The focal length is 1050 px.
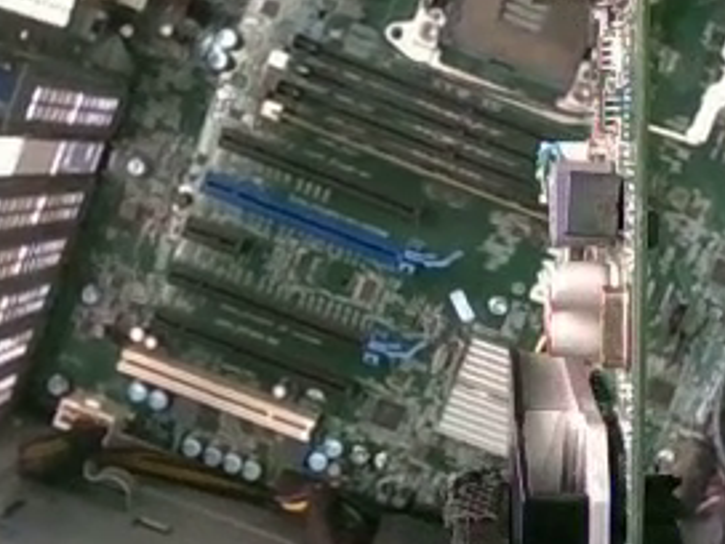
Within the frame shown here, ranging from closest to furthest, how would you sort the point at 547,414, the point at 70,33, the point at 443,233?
the point at 547,414 → the point at 70,33 → the point at 443,233

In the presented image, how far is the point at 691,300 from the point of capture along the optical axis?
0.441 metres

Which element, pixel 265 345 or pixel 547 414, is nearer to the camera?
pixel 547 414

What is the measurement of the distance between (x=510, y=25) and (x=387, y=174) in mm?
82

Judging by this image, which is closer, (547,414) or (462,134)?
(547,414)

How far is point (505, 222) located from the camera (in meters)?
0.446

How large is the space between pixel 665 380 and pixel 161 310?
218mm

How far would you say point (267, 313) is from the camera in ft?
1.501

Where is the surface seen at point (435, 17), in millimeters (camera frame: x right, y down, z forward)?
(31, -108, 438)

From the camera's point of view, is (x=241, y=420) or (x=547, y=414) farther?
(x=241, y=420)

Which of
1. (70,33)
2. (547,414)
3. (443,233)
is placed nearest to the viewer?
(547,414)

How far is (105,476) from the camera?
1.415 feet

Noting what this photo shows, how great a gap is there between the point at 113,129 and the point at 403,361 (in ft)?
0.513

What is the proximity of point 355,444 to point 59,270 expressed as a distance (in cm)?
14.4

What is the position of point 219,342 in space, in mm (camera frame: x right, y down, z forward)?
(-59, 29, 461)

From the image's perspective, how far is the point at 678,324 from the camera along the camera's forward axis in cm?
43.9

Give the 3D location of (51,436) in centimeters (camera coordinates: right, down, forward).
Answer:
(-11.5, 6.1, 41.6)

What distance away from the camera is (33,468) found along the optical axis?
40.9 centimetres

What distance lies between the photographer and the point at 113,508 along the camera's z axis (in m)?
0.421

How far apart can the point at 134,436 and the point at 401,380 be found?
11.8 cm

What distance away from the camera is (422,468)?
461 millimetres

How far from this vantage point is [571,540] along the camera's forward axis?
12.0cm
